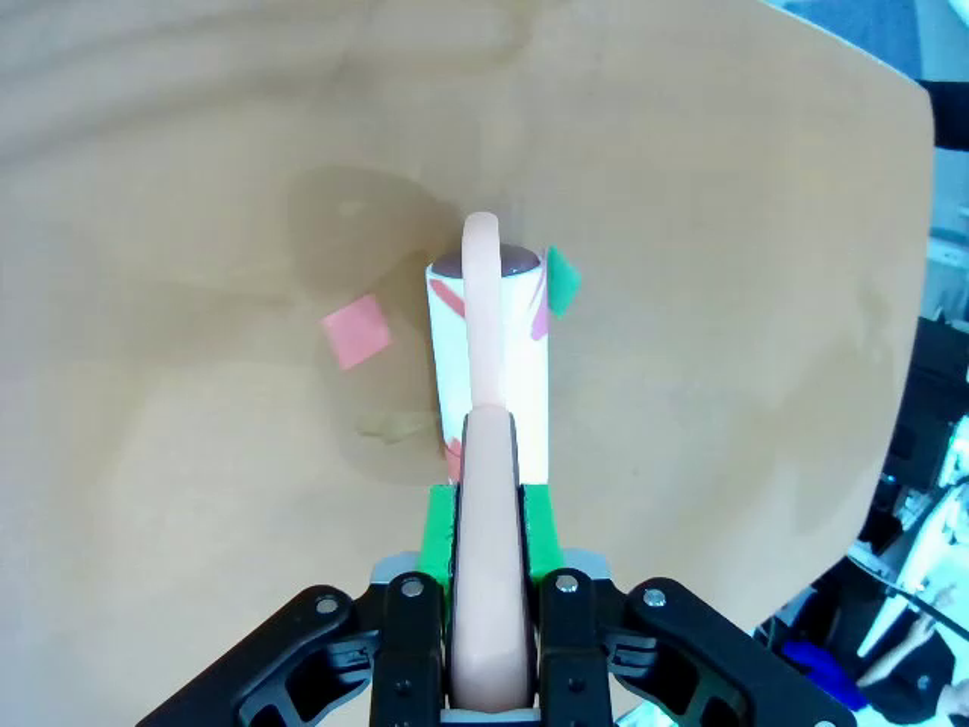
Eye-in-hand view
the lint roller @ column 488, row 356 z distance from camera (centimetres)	16
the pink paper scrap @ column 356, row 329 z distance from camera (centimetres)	21
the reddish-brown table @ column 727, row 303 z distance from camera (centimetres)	31
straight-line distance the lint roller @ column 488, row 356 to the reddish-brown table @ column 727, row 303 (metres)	0.21
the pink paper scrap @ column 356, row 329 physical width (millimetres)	24
